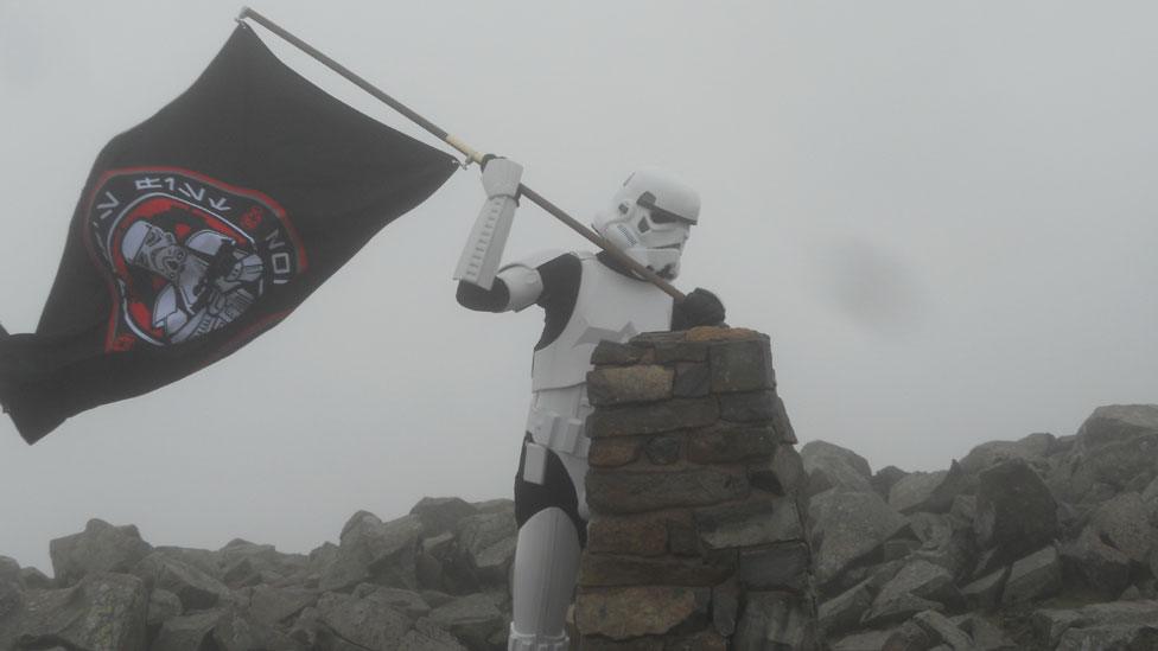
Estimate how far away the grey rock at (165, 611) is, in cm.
747.7
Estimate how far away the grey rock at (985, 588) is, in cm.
682.0
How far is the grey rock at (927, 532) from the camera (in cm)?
784.0
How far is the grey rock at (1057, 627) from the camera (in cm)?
589.5
